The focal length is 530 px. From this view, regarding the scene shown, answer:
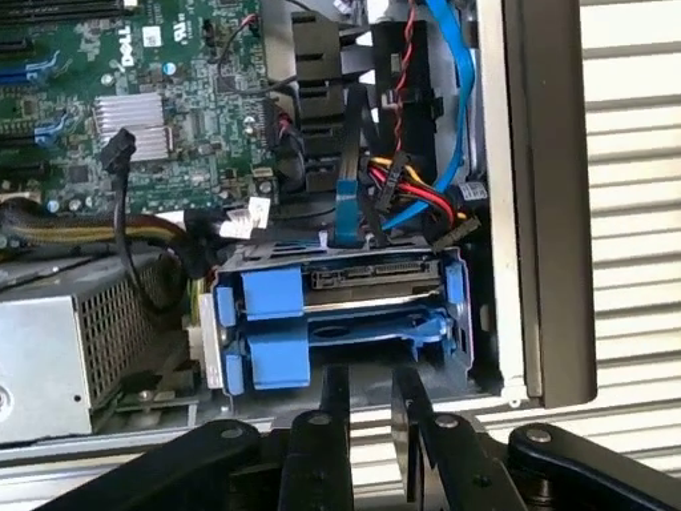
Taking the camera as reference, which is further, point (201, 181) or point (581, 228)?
point (201, 181)

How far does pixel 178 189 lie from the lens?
0.365 m

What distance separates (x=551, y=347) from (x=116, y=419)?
0.207 metres

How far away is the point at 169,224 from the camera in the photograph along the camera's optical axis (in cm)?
30.1

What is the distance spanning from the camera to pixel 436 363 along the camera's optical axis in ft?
0.928

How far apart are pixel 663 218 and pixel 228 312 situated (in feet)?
1.171

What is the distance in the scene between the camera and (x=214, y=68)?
356 mm

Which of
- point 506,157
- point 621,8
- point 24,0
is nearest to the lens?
point 506,157

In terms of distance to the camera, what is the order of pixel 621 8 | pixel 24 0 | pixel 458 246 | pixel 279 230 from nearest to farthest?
pixel 458 246 < pixel 279 230 < pixel 24 0 < pixel 621 8

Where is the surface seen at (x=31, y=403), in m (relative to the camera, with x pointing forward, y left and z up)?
(0.227, 0.136, -0.065)

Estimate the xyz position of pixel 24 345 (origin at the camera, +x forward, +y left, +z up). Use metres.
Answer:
(0.224, 0.137, -0.039)

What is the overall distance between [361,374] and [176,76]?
9.27 inches

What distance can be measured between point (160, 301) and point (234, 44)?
181 mm

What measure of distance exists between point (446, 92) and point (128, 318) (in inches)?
8.30

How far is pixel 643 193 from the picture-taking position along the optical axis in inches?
16.12

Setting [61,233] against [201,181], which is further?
[201,181]

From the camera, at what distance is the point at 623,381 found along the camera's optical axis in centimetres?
42.8

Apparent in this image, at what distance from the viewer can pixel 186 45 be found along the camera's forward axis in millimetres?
353

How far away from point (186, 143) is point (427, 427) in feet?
0.993

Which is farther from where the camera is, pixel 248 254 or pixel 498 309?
pixel 248 254

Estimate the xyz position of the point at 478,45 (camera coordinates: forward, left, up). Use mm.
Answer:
(220, -58, 89)

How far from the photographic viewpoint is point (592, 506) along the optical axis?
93 millimetres

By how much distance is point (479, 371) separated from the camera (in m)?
0.252
